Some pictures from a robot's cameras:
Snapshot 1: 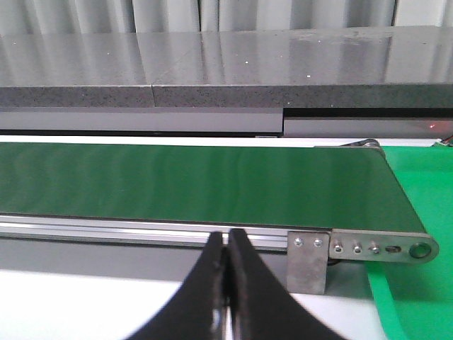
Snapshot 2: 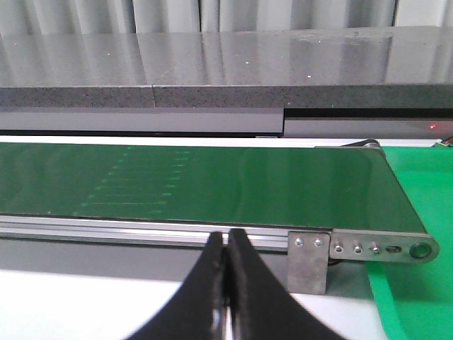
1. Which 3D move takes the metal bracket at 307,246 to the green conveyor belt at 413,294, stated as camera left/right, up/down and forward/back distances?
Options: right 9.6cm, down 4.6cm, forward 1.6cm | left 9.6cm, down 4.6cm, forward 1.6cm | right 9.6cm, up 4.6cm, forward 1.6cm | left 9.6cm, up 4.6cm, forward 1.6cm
right 9.6cm, down 4.6cm, forward 1.6cm
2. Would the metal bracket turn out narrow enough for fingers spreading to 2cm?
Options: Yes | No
No
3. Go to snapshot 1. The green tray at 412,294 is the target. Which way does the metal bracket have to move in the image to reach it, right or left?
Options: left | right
right
